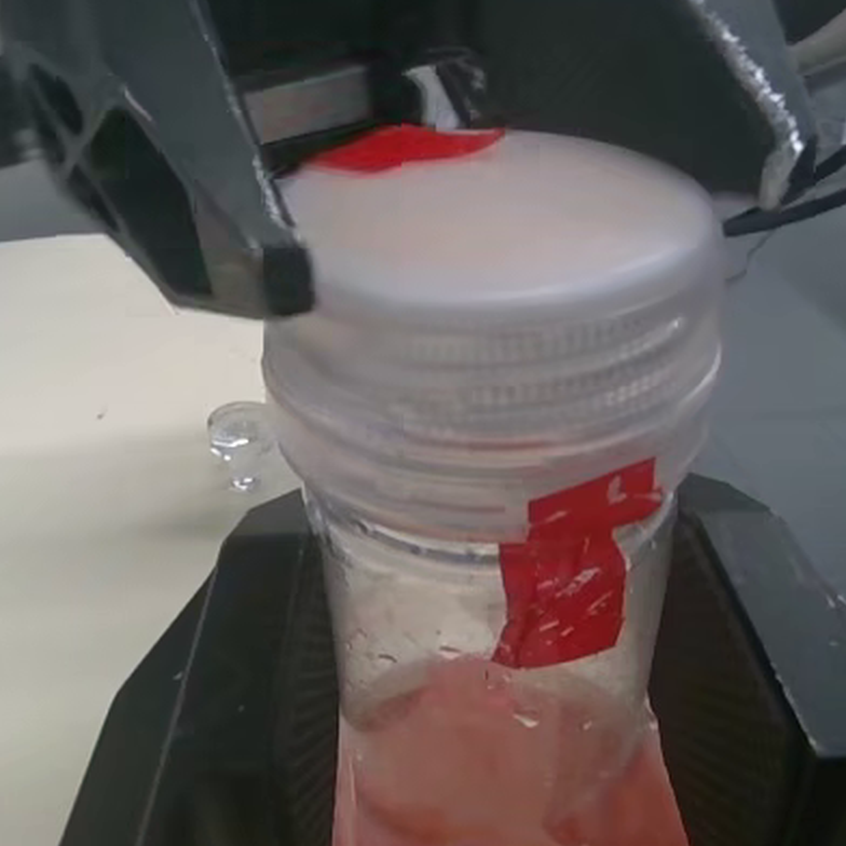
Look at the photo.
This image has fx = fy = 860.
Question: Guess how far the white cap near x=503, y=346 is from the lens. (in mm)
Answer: ~56 millimetres

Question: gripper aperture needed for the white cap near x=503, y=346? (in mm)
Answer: ~33 millimetres

